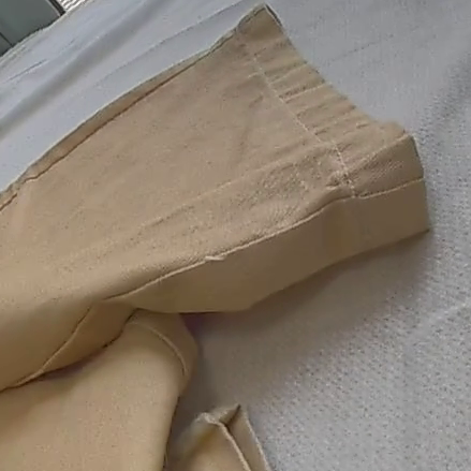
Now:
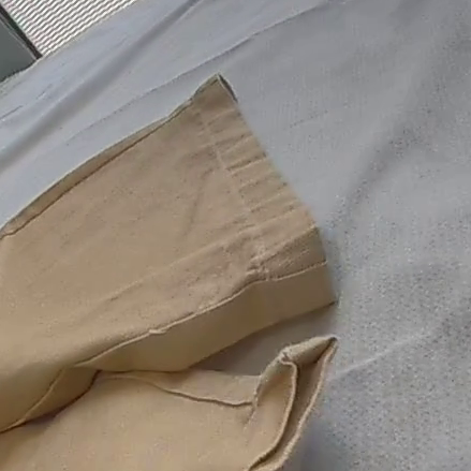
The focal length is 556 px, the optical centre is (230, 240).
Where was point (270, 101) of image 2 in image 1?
[324, 30]
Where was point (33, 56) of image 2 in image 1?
[59, 12]
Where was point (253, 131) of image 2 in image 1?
[307, 59]
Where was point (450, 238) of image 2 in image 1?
out of view
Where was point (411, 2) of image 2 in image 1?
out of view
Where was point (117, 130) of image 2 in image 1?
[150, 71]
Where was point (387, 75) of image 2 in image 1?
out of view
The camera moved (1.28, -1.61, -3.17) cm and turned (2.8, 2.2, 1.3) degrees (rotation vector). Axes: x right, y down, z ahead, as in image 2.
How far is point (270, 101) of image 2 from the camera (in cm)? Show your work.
Match in image 1: (324, 30)
Lens distortion: too large to triangulate
Depth ~ 31.2 cm
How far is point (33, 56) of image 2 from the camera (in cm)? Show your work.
Match in image 1: (59, 12)
Lens distortion: too large to triangulate
Depth ~ 125.8 cm
